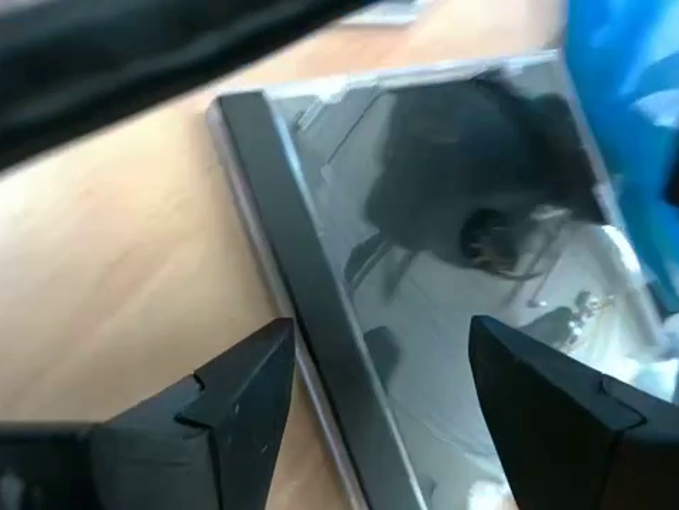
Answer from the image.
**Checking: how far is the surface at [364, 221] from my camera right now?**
0.132 meters.

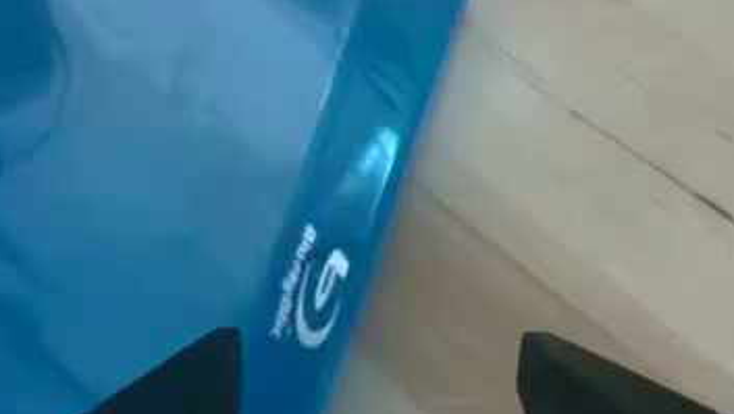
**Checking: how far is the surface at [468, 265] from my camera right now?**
0.141 meters.

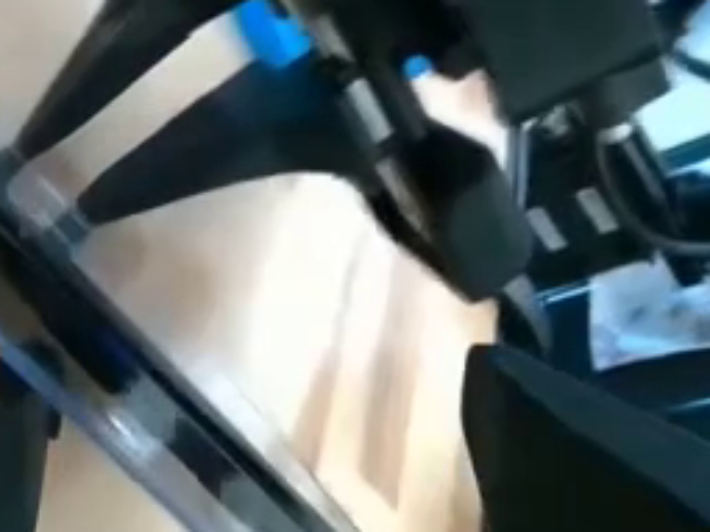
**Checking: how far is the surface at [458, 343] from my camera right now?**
0.420 meters.

